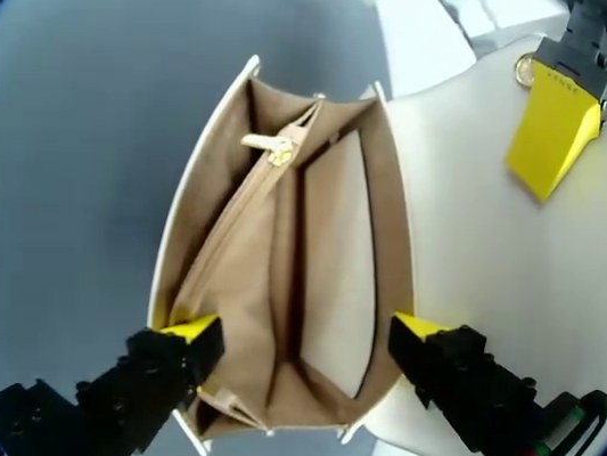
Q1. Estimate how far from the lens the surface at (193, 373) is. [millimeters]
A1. Looks like 67 mm.

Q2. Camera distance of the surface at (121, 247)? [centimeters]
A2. It's 13.5 cm away.

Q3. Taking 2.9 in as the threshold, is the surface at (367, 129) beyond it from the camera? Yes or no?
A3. yes

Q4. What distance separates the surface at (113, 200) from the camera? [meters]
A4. It's roughly 0.132 m from the lens.

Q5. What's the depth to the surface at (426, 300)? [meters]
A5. Looks like 0.097 m.

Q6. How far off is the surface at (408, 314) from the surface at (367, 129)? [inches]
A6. roughly 4.2 in

